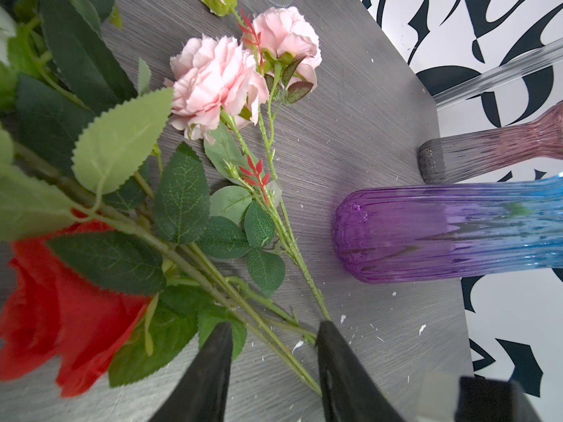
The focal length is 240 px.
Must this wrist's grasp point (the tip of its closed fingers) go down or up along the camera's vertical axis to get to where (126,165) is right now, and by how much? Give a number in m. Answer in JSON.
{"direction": "up", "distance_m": 0.066}

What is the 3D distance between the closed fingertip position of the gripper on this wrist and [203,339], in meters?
0.05

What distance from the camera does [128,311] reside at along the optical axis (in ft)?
0.34

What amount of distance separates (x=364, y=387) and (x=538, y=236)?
0.664 ft

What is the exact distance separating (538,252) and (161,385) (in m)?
0.28

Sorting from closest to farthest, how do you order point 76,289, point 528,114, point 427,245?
point 76,289 < point 427,245 < point 528,114

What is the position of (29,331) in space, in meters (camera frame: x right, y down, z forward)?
(-0.090, 0.040, 0.083)

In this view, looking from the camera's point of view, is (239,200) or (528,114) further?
(528,114)

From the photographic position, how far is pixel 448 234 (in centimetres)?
20.7

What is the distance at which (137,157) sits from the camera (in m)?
0.10

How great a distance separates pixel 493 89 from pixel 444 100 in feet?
0.37

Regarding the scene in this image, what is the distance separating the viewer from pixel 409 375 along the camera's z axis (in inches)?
14.47

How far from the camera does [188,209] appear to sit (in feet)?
0.44

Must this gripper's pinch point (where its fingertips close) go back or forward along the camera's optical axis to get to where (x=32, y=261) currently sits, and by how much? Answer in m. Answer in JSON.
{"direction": "back", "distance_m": 0.018}

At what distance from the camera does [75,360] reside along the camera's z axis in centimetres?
8.9

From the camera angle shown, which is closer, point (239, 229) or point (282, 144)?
point (239, 229)

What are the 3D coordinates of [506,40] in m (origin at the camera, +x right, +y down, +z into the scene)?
(0.544, -0.387, 0.577)

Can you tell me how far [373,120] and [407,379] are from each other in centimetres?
38.1

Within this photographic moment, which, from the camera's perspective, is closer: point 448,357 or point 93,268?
point 93,268

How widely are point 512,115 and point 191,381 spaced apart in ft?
2.97

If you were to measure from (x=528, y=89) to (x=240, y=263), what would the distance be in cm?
86.7

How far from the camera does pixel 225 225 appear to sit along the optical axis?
18.8cm

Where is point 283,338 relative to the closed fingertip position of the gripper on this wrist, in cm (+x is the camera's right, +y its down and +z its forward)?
(0.6, 6.0, 12.3)

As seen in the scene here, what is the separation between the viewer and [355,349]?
0.29 meters

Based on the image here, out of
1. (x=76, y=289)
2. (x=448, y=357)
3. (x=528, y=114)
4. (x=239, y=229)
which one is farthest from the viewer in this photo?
(x=528, y=114)

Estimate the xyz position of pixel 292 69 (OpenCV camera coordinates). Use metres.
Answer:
(0.009, -0.112, 0.197)

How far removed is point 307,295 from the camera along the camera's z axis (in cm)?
24.6
